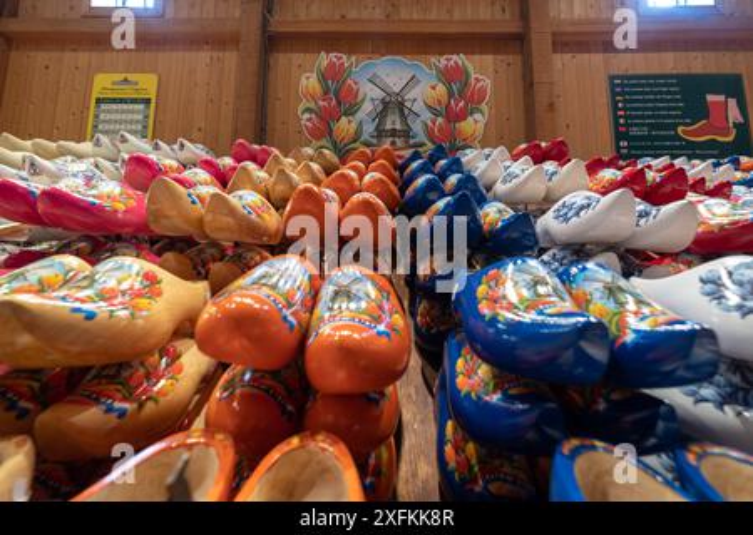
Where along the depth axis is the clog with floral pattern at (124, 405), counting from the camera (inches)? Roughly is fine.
20 inches

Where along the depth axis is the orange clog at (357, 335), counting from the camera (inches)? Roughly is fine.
19 inches

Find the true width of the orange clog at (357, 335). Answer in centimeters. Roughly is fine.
11 centimeters

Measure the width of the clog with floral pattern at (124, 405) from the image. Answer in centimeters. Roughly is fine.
11 centimeters

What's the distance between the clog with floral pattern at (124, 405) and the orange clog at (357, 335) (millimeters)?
287 millimeters

